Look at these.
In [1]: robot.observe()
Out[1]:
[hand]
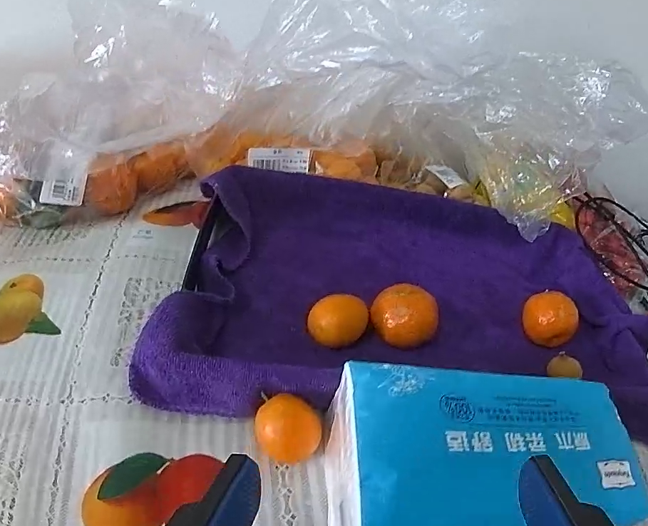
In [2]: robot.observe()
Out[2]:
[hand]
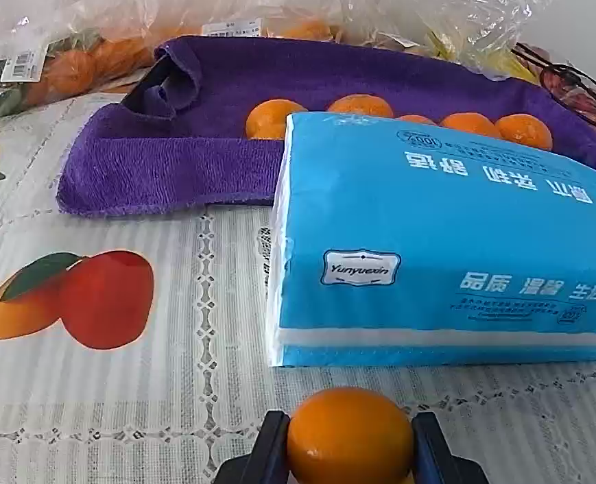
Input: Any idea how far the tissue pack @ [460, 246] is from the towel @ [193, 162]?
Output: 12.1 cm
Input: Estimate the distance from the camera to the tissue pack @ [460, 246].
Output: 10.7 cm
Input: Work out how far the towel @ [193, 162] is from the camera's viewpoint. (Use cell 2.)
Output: 18.0 cm
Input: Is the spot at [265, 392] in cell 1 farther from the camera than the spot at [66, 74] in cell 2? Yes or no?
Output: no
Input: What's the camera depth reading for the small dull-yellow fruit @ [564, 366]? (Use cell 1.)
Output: 26.0 cm
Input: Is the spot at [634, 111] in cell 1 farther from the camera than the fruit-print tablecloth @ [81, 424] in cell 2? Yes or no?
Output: yes
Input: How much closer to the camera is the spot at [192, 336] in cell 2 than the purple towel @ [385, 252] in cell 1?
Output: 20.7 cm
